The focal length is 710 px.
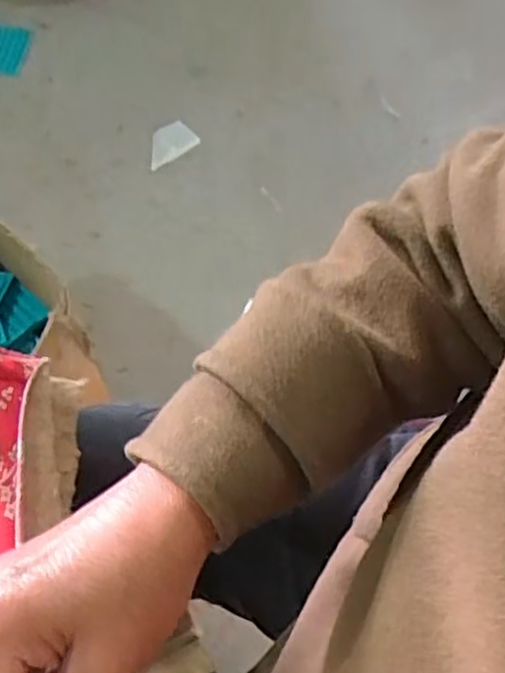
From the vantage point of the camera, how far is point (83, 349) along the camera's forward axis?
0.95 meters

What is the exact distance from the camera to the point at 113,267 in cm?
128.5

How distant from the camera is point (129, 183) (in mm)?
1370

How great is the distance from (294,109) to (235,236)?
10.84 inches

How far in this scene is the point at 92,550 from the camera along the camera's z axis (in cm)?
24.9

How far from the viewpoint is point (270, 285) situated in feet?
1.04

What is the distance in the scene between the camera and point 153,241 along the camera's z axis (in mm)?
1359

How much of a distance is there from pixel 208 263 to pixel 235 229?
92mm

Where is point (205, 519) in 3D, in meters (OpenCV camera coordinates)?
(-0.018, 0.070, 0.262)

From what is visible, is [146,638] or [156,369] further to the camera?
[156,369]

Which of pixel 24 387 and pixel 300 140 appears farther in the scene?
pixel 300 140

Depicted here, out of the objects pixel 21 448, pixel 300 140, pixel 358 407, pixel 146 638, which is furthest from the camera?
pixel 300 140

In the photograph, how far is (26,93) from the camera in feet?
4.75

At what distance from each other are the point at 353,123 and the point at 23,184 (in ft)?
2.09

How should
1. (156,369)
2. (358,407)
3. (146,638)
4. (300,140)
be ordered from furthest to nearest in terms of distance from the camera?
1. (300,140)
2. (156,369)
3. (358,407)
4. (146,638)

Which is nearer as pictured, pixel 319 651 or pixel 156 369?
pixel 319 651

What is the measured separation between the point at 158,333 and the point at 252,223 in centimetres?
31.0

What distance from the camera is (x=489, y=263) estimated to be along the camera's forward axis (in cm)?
29.5

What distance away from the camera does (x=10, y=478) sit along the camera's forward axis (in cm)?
36.9

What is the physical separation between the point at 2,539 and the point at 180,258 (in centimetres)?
104.5

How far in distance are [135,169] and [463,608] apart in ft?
4.08

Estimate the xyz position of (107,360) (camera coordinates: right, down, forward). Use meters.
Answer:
(-0.249, 0.042, 1.204)

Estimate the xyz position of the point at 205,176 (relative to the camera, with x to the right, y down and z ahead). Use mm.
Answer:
(-92, -307, 1414)
